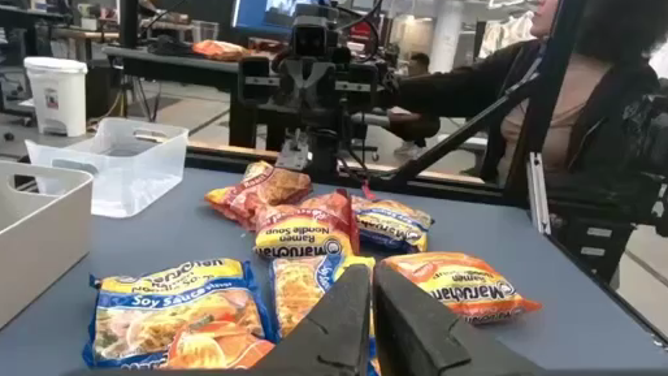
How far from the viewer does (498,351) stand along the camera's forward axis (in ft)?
0.20

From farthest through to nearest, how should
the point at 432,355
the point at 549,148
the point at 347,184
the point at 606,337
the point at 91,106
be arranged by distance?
the point at 91,106, the point at 549,148, the point at 347,184, the point at 606,337, the point at 432,355

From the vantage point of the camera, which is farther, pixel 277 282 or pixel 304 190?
pixel 304 190

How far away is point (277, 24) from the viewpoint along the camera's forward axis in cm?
103.5

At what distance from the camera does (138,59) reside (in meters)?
1.12

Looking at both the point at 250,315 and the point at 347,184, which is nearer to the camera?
the point at 250,315

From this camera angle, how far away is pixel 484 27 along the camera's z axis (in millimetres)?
3135

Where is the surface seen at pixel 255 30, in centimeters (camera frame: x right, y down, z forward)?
(-18.6, -37.1, 101.1)

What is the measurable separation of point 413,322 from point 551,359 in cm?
37.0

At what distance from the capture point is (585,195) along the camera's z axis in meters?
0.73

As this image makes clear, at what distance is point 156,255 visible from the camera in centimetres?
44.9

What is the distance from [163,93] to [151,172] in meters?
4.42

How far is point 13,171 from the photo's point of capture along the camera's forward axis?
0.43 m

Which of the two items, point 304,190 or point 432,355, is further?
point 304,190

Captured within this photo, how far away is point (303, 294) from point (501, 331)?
19.8 centimetres

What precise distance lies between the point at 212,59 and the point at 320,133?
22.37 inches

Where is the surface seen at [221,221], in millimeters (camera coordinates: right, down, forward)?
(-148, 45, 551)

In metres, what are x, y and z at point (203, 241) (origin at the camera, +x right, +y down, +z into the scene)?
(-0.155, 0.063, 0.495)

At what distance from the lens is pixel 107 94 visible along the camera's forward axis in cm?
382.8

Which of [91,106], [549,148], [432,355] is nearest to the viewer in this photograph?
[432,355]

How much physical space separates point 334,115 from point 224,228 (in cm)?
28.0

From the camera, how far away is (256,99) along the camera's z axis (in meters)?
0.58

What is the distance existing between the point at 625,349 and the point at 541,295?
9.5cm
